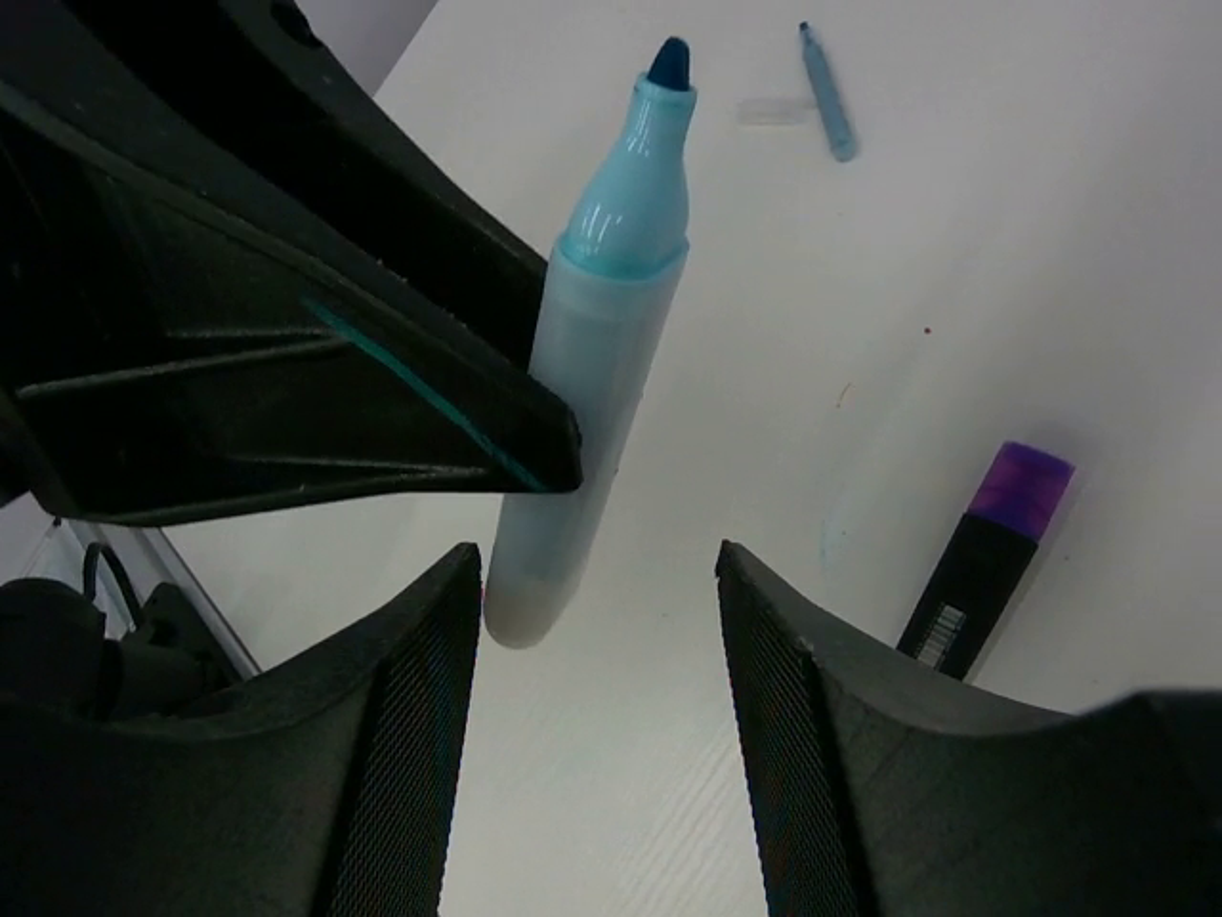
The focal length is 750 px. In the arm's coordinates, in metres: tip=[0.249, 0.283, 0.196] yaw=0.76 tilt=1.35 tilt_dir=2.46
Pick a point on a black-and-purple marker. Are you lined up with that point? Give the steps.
Black-and-purple marker: pixel (984, 564)
Spot straight below the gripper: (597, 564)
Offset right in the picture ≈ 0.066 m
Offset up in the picture ≈ 0.036 m
Picture right, in the arm's axes = (cos(yaw), sin(yaw)) = (cos(0.76), sin(0.76)) = (0.725, 0.689)
Picture up, in the arm's axes = (-sin(yaw), cos(yaw)) = (-0.689, 0.725)
Move = offset right × picture right + offset up × picture up = 0.066 × (0.725, 0.689) + 0.036 × (-0.689, 0.725) = (0.023, 0.072) m
Goal = tip + move = (0.249, 0.283) + (0.023, 0.072) = (0.272, 0.355) m
Distance to move = √(0.023² + 0.072²) = 0.076 m
Lined up (within 0.02 m)? 0.076 ≥ 0.02, so no
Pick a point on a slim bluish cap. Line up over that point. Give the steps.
Slim bluish cap: pixel (825, 96)
Spot straight below the gripper: (597, 564)
Offset right in the picture ≈ 0.045 m
Offset up in the picture ≈ 0.295 m
Picture right, in the arm's axes = (cos(yaw), sin(yaw)) = (cos(0.76), sin(0.76)) = (0.725, 0.689)
Picture up, in the arm's axes = (-sin(yaw), cos(yaw)) = (-0.689, 0.725)
Move = offset right × picture right + offset up × picture up = 0.045 × (0.725, 0.689) + 0.295 × (-0.689, 0.725) = (-0.171, 0.245) m
Goal = tip + move = (0.249, 0.283) + (-0.171, 0.245) = (0.078, 0.528) m
Distance to move = √((-0.171)² + 0.245²) = 0.299 m
Lined up before moving (within 0.02 m)? 0.299 ≥ 0.02, so no
